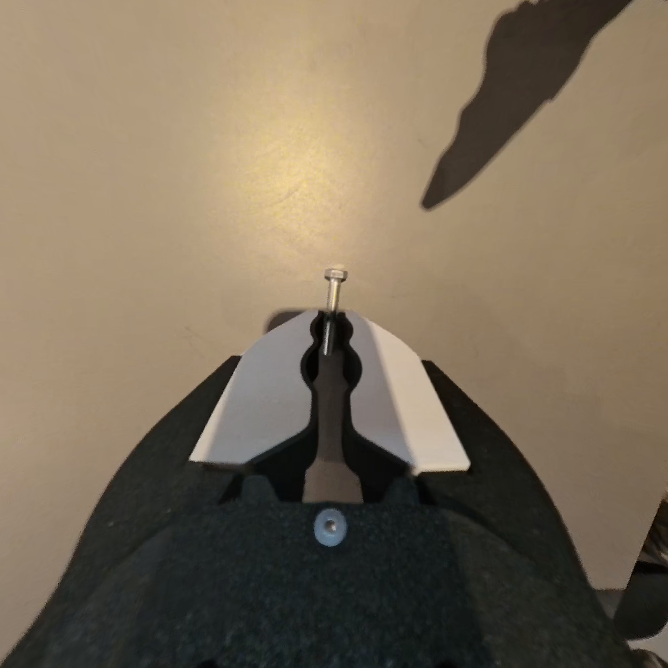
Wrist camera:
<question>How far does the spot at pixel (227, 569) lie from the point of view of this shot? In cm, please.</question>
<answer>4.4 cm</answer>
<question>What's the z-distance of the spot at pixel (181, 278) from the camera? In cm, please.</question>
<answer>13.8 cm</answer>
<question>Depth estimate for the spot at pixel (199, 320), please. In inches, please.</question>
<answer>5.6 in</answer>
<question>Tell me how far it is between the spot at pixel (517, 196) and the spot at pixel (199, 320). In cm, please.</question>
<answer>17.6 cm</answer>
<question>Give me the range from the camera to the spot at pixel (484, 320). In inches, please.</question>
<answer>6.2 in</answer>
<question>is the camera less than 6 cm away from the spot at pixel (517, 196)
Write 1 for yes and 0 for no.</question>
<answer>0</answer>
